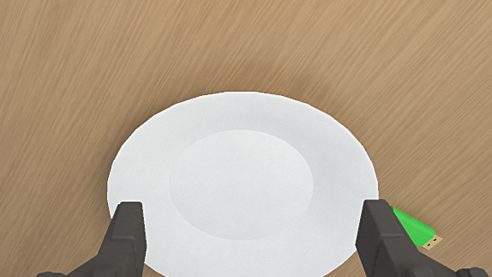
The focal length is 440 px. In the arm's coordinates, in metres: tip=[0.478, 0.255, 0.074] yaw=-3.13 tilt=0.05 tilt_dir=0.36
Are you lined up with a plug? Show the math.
Plug: pixel (418, 231)
Going straight down, the gripper lands at: (245, 62)
Gap right in the picture ≈ 0.127 m
Gap up in the picture ≈ -0.126 m
Picture right, in the arm's axes = (cos(yaw), sin(yaw)) = (cos(-3.13), sin(-3.13)) = (-1.000, -0.012)
Picture up, in the arm's axes = (-sin(yaw), cos(yaw)) = (0.012, -1.000)
Move = gap right × picture right + gap up × picture up = 0.127 × (-1.000, -0.012) + (-0.126) × (0.012, -1.000) = (-0.129, 0.124) m
New position = tip + move = (0.478, 0.255) + (-0.129, 0.124) = (0.349, 0.379) m
Distance to move = √((-0.129)² + 0.124²) = 0.179 m
Lined up (within 0.02 m)? 0.179 ≥ 0.02, so no
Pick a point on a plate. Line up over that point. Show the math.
Plate: pixel (244, 191)
Going straight down, the gripper lands at: (245, 62)
Gap right in the picture ≈ 0.002 m
Gap up in the picture ≈ -0.098 m
Picture right, in the arm's axes = (cos(yaw), sin(yaw)) = (cos(-3.13), sin(-3.13)) = (-1.000, -0.012)
Picture up, in the arm's axes = (-sin(yaw), cos(yaw)) = (0.012, -1.000)
Move = gap right × picture right + gap up × picture up = 0.002 × (-1.000, -0.012) + (-0.098) × (0.012, -1.000) = (-0.003, 0.098) m
New position = tip + move = (0.478, 0.255) + (-0.003, 0.098) = (0.475, 0.353) m
Distance to move = √((-0.003)² + 0.098²) = 0.098 m
Lined up to begin with (within 0.02 m)? 0.098 ≥ 0.02, so no
